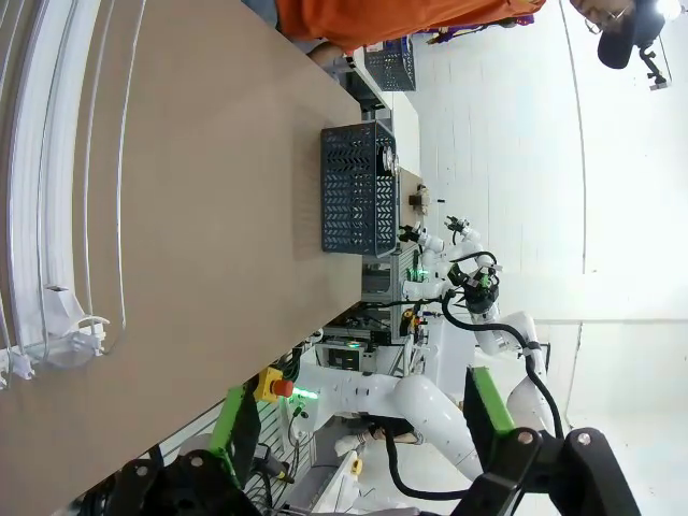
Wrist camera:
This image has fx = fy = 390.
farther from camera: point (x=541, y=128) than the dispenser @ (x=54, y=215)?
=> Yes
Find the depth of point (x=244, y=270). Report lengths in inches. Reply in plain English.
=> In camera coordinates, point (x=244, y=270) has a depth of 23in.
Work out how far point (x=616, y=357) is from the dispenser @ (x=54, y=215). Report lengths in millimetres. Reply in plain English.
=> From point (x=616, y=357) to the dispenser @ (x=54, y=215) it is 4903mm.
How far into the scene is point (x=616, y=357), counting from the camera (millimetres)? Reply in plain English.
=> Point (x=616, y=357) appears at a camera distance of 3644mm.
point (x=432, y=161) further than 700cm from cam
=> No
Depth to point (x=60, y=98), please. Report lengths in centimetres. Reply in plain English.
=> Point (x=60, y=98) sits 25cm from the camera.
